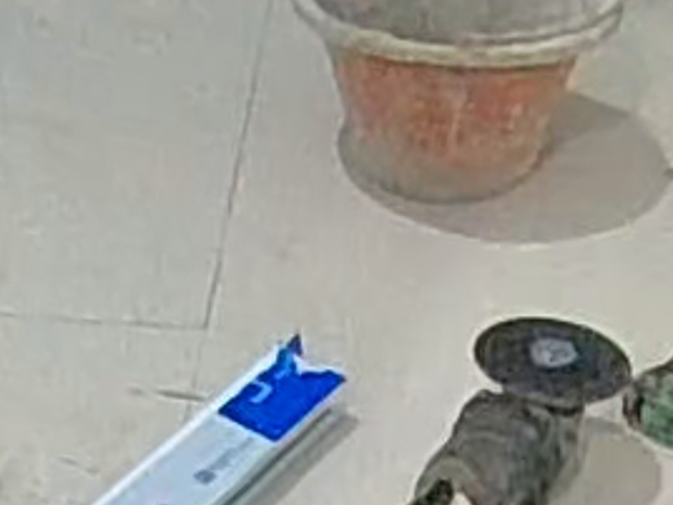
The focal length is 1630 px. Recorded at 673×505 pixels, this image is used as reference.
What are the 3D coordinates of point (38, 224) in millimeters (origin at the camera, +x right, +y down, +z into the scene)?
(-247, -23, 1347)

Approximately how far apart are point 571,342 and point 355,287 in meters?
0.296

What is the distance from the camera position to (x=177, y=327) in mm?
1248

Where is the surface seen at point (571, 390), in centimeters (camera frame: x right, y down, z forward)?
(15.1, 8.9, 106.2)

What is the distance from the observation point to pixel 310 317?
1332 millimetres

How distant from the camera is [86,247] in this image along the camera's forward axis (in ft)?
4.338

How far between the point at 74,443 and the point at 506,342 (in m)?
0.313

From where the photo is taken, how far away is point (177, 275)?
1.303m

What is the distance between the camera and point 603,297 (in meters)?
1.371

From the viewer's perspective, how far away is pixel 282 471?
109.4 centimetres

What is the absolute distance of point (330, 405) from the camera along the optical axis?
3.756ft

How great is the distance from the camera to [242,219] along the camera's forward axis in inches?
53.54

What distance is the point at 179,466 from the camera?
1050 mm

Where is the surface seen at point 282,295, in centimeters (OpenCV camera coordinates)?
(-4.4, 3.5, 133.4)

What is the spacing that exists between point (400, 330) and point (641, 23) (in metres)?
0.446
